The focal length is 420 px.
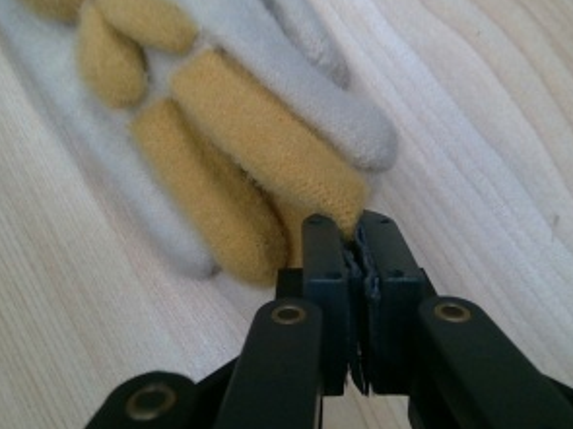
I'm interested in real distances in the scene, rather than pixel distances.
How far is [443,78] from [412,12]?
2.9 centimetres

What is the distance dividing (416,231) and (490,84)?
0.207ft

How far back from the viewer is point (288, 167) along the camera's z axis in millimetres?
104

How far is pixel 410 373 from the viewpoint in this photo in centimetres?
7.4

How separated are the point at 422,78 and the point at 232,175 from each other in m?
0.08

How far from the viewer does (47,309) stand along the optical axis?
0.506 ft

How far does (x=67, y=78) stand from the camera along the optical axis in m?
0.15

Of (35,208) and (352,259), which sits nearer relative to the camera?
(352,259)

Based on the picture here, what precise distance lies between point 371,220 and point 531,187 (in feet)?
0.27

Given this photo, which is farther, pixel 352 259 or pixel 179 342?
pixel 179 342

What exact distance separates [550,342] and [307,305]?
11.7cm

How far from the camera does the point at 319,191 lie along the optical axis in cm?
10.3

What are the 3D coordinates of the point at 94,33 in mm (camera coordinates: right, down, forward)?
(-64, -60, 144)

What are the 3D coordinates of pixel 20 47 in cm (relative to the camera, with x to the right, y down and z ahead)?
(-9.9, -6.2, 16.2)

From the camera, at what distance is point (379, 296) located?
0.08 metres

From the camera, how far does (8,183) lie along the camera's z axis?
0.16 m

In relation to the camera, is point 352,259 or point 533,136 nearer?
point 352,259

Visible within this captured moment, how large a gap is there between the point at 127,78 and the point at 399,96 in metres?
0.10

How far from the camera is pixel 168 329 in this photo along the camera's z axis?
0.15 m

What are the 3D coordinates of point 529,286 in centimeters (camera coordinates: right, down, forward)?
(8.6, 2.5, 14.4)

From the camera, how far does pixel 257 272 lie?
0.12 m
